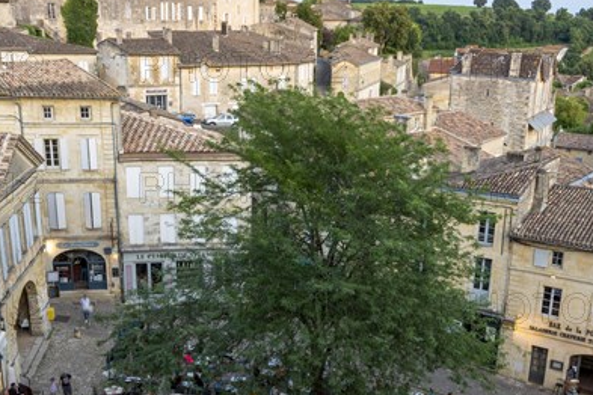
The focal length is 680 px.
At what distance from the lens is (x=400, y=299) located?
16.7m

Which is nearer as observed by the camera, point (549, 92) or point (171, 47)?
point (171, 47)

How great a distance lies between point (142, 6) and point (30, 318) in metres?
51.3

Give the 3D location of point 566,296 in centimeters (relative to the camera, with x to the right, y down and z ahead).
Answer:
(989, 363, 2503)

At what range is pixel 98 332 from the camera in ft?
89.7

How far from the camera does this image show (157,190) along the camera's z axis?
100 feet

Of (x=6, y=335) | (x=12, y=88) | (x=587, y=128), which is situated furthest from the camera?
(x=587, y=128)

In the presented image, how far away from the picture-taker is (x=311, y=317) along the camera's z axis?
1717cm

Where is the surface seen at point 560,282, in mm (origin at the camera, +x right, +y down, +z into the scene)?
(9664, 3128, 25039)

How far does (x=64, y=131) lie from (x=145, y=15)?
45265 millimetres

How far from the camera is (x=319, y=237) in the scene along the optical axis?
1790 centimetres

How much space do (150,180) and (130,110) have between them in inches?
282

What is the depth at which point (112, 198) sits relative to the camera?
30587 mm

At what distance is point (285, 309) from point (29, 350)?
1254 centimetres

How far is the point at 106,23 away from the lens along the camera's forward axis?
2667 inches

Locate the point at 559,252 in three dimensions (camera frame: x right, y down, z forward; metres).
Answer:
(9.56, 2.01, 24.96)

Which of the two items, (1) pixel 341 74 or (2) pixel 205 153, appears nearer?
(2) pixel 205 153

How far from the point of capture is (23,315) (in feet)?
87.6

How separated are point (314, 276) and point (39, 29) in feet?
163

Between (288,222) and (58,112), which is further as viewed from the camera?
(58,112)

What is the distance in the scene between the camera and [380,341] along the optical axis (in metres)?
16.0

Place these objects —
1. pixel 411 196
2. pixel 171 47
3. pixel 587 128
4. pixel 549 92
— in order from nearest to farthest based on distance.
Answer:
1. pixel 411 196
2. pixel 171 47
3. pixel 549 92
4. pixel 587 128

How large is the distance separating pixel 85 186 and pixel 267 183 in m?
14.6
